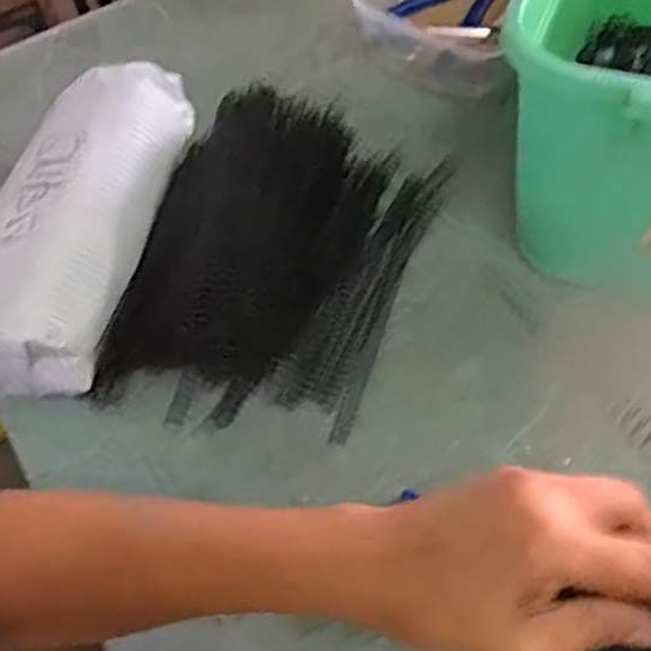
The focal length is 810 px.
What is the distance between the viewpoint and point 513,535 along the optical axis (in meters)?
0.264

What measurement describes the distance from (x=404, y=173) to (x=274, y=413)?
0.764 feet

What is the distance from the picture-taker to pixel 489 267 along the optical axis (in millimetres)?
595

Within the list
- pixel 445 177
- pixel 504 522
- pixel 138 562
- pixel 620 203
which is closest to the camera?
pixel 504 522

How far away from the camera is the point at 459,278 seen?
1.930ft

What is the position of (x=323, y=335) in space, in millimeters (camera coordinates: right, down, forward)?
(-1, 8, 566)

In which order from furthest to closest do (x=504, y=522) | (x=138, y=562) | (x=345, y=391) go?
(x=345, y=391), (x=138, y=562), (x=504, y=522)

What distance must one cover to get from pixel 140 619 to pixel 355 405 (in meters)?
0.234

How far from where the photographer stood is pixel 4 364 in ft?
1.748

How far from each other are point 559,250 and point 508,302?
0.182 feet

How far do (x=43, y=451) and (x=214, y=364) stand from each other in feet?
0.419

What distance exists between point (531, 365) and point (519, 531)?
0.291 m

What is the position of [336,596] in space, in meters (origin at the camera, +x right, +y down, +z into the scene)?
(0.004, 0.097, 0.288)

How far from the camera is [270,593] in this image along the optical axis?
0.301 metres

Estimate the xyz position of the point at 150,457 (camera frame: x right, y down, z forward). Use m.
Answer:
(-0.114, 0.087, 0.539)

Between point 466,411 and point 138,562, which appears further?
point 466,411

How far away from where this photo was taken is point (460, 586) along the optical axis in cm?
26.8

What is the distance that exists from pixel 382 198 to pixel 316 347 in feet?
0.486

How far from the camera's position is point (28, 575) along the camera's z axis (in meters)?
0.323

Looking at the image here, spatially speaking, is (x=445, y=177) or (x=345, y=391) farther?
(x=445, y=177)

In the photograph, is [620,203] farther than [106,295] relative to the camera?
No

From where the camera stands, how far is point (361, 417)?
1.733 ft

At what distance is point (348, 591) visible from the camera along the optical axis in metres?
0.285
